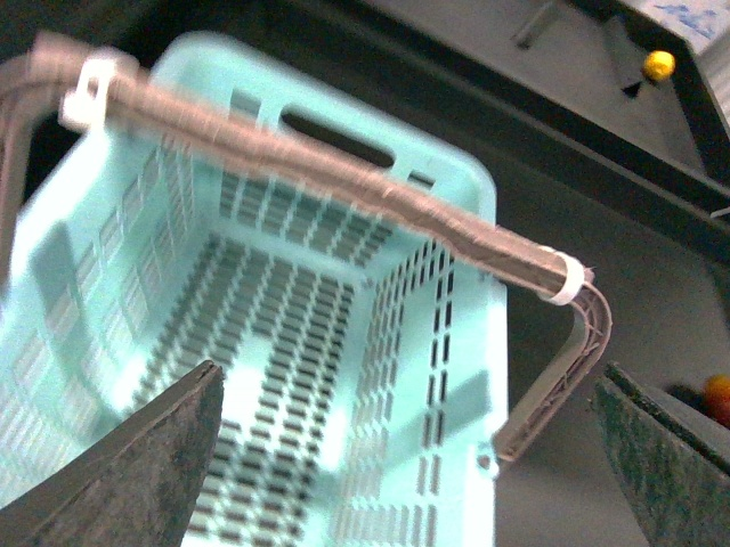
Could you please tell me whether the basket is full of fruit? No, it's empty
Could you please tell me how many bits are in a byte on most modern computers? Eight bits
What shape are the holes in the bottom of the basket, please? Rounded rectangles
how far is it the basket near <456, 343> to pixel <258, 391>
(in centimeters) Estimated: 19.6 cm.
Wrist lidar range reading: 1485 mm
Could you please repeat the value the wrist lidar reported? 1485 mm
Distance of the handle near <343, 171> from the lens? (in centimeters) Roughly 21.0 cm from the viewpoint.
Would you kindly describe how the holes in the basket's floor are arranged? In neat rows, like a grid
